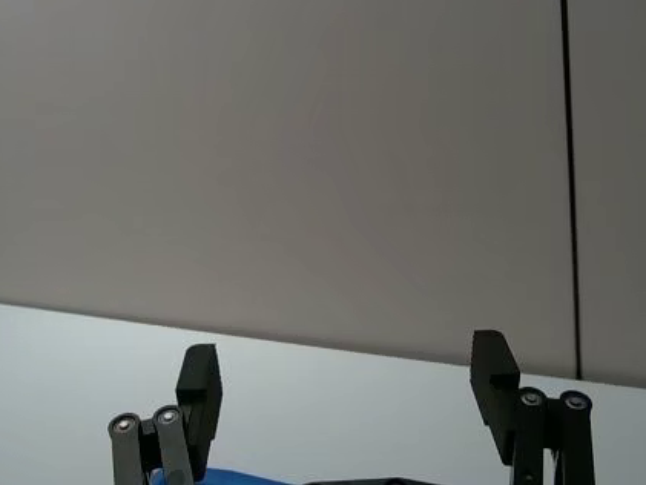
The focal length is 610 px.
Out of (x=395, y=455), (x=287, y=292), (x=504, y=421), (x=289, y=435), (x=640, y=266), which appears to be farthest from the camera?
(x=287, y=292)

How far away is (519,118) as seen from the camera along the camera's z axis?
436mm

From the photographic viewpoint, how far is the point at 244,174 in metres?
0.575

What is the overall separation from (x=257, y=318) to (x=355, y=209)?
19.5cm

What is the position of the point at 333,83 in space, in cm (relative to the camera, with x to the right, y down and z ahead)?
(0.9, -13.0, 48.7)

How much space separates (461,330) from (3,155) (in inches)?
22.39

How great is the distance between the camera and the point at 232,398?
59.0 centimetres

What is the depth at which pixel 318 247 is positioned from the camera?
57.9 centimetres

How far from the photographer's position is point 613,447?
0.452m

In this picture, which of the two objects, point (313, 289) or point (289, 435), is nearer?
point (289, 435)

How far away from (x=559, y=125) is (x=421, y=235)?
0.493 feet

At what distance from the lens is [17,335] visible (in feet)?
2.537

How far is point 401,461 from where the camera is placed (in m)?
0.483

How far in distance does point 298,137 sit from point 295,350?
9.01 inches

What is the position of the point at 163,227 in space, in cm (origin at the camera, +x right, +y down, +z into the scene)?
(-17.4, -1.6, 66.0)

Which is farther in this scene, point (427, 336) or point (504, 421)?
point (427, 336)

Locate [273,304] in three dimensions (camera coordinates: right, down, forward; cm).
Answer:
(-5.2, 6.5, 64.2)

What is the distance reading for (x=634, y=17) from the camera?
37.2cm

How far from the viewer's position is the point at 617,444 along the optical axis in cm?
45.3

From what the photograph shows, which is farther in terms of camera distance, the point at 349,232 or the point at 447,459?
the point at 349,232

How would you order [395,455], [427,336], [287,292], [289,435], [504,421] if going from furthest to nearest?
[287,292]
[427,336]
[289,435]
[395,455]
[504,421]

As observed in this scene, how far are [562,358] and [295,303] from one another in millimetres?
259

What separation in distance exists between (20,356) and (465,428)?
1.727 ft
